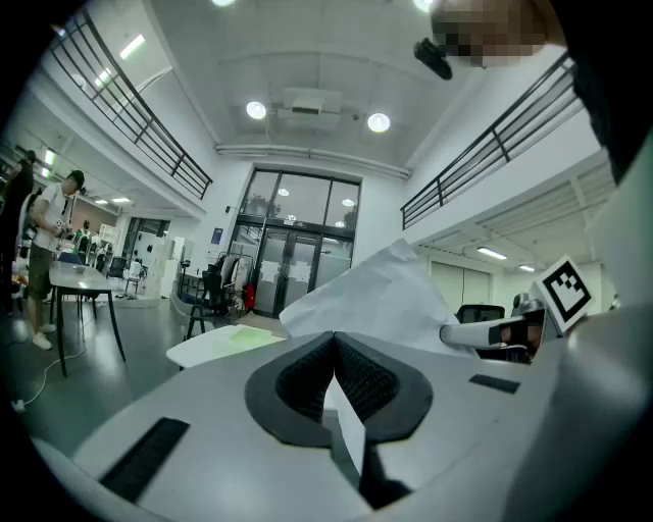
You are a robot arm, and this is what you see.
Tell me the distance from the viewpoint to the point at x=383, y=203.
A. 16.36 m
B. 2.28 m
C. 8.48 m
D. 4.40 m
D. 4.40 m
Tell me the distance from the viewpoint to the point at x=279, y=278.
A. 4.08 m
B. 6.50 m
A. 4.08 m
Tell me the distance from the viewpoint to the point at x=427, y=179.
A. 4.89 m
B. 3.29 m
B. 3.29 m
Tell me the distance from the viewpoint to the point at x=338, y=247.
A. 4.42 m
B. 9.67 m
A. 4.42 m
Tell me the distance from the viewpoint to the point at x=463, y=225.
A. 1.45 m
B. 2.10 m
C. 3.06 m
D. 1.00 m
B. 2.10 m
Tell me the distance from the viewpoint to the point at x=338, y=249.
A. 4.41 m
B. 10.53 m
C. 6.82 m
A. 4.41 m
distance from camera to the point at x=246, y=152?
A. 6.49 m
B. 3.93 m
B. 3.93 m
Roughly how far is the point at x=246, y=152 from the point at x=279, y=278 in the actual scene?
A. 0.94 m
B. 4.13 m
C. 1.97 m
B. 4.13 m
